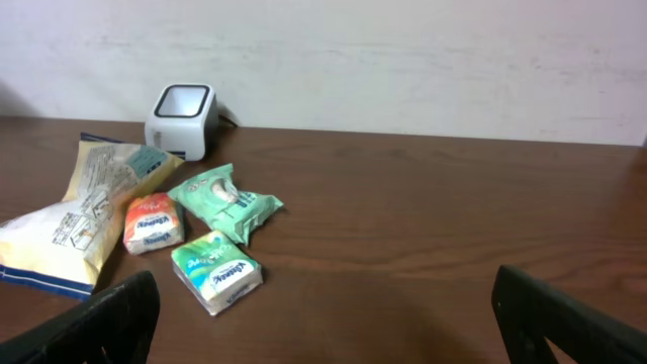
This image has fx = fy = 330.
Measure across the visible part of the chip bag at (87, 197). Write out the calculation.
Real span ≈ 18.4 cm
Edges: (28, 284), (125, 143)
Apparent span = √((125 − 28)² + (284 − 143)²) = 171 px
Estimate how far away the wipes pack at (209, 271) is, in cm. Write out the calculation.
Real span ≈ 5.0 cm
Edges: (188, 287), (239, 251)
Apparent span = √((239 − 188)² + (287 − 251)²) = 62 px
Depth = focal length × real span / apparent span = 330 × 5.0 / 62 = 26.6 cm
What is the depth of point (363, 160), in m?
0.515
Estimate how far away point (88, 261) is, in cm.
28.1
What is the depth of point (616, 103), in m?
0.549
